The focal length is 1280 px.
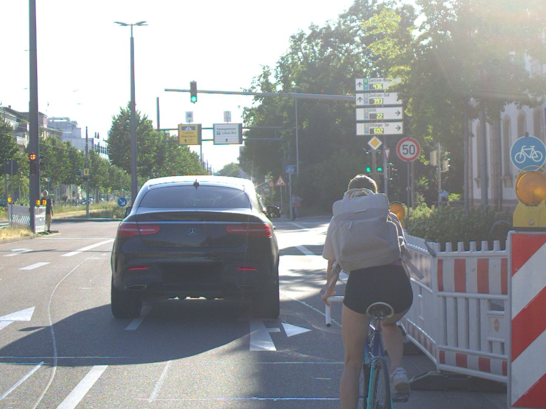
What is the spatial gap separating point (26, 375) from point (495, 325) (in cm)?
401

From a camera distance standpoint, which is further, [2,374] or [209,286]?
[209,286]

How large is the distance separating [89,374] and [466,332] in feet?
10.7

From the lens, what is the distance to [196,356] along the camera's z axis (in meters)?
12.1

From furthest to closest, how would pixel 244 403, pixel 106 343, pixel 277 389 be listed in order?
pixel 106 343, pixel 277 389, pixel 244 403

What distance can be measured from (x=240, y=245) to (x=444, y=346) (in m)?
4.46

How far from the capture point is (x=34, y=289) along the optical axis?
66.9 ft

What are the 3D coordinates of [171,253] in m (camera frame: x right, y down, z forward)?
(-1.13, 0.54, 14.21)

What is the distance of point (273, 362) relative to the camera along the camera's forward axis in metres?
11.6

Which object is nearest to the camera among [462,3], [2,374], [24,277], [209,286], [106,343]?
[2,374]

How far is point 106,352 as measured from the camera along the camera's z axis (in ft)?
40.5

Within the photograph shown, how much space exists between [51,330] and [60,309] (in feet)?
8.47

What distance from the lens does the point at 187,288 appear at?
46.7ft

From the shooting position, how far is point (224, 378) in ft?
35.3

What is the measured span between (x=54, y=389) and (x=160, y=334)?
3984 millimetres

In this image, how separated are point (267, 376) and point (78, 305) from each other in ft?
24.0

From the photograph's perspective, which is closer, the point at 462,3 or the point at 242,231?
the point at 242,231

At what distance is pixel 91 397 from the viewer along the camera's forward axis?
9540 mm

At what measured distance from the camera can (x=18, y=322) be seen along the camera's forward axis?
15102 millimetres

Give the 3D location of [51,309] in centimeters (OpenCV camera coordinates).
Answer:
(-291, 138, 1682)

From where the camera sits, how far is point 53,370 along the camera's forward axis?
11.1 m

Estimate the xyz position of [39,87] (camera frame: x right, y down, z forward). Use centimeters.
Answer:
(-927, -461, 5087)

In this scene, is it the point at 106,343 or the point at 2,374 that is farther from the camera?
the point at 106,343
